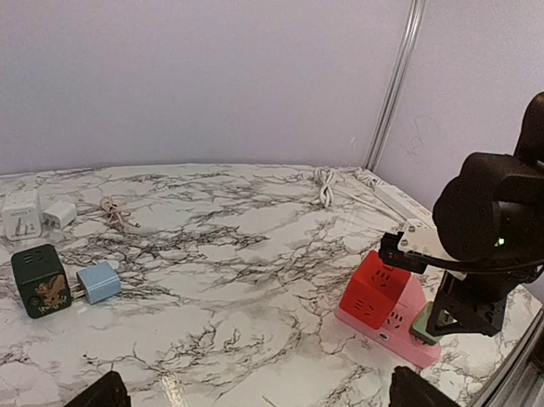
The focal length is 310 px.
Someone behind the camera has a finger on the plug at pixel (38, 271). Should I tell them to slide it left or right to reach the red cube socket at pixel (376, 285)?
right
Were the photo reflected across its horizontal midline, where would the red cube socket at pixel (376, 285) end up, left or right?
right
